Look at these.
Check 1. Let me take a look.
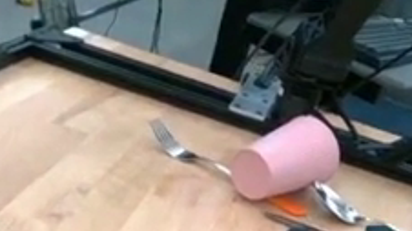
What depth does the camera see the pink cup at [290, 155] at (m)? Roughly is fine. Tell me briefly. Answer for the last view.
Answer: Close to 0.61 metres.
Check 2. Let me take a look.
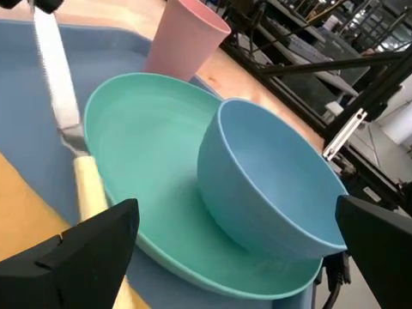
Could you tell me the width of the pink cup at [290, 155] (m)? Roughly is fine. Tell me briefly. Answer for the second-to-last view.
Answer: 0.06 metres, roughly.
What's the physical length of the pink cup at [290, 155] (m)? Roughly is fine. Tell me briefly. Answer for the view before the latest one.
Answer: Roughly 0.12 metres at its longest.
